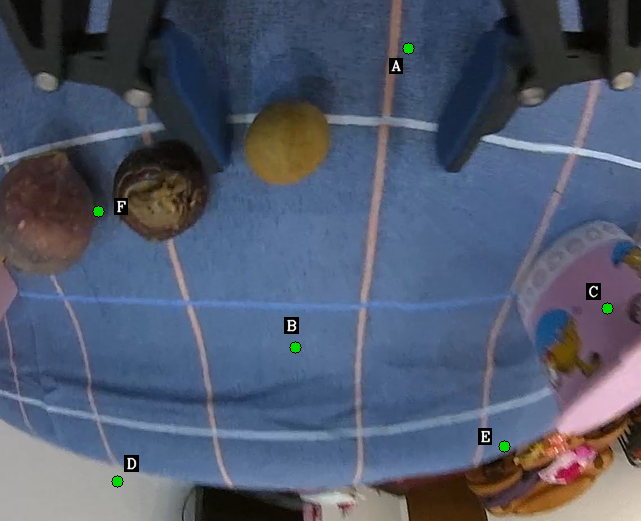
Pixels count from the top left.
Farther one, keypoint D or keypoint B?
keypoint D
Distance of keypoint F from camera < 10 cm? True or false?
false
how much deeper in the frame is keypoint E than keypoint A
11.4 cm
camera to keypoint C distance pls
11.1 cm
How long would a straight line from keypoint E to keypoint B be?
18.2 cm
